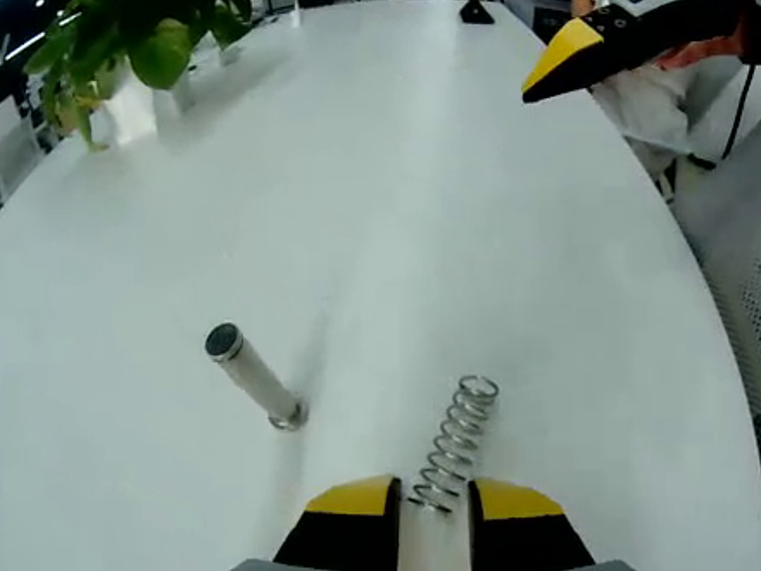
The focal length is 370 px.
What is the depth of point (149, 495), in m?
0.114
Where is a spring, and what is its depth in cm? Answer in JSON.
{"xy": [451, 459], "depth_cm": 12.5}
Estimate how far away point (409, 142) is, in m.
0.256
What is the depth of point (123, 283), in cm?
18.4
